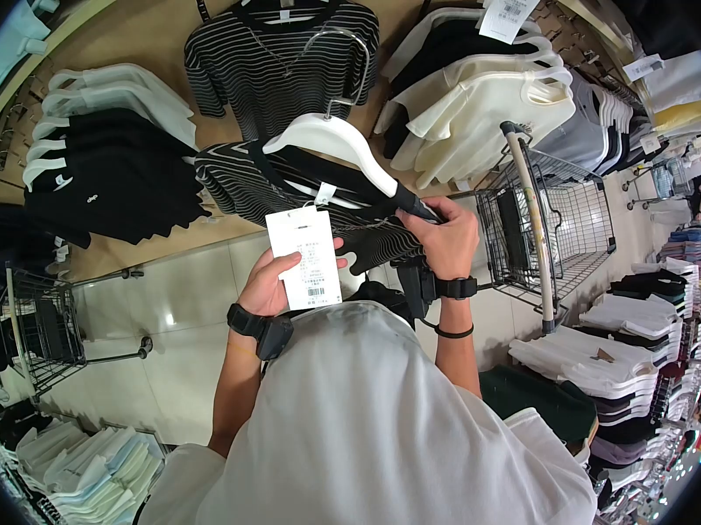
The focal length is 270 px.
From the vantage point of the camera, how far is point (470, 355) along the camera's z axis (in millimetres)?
328

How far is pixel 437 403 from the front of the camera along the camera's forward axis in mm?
243

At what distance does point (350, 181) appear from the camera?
1.073ft

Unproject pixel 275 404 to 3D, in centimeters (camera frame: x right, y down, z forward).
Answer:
(-8.2, 15.7, 25.9)

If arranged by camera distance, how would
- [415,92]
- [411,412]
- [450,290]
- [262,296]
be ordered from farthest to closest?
[415,92]
[262,296]
[450,290]
[411,412]

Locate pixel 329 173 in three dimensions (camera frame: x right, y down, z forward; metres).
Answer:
(-0.026, -0.111, 0.326)

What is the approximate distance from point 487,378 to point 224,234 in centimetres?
139.2

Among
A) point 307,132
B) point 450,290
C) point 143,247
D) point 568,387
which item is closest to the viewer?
point 307,132

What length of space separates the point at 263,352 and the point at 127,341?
143.1 centimetres

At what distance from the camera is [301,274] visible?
1.184 feet

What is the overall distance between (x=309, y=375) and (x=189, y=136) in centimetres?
74.9

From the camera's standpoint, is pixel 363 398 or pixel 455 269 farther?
pixel 455 269

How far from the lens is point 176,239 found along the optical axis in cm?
113.1

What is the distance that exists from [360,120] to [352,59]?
1.786ft

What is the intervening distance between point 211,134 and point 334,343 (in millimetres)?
946

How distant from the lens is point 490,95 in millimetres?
474

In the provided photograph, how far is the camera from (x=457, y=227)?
11.67 inches

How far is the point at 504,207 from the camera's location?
841 millimetres

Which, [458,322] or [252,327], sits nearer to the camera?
[458,322]

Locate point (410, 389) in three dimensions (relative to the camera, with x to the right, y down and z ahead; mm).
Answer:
(66, 140, 269)

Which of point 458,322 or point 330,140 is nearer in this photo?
point 330,140

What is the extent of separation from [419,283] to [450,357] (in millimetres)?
116

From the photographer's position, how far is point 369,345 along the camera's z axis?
0.34m
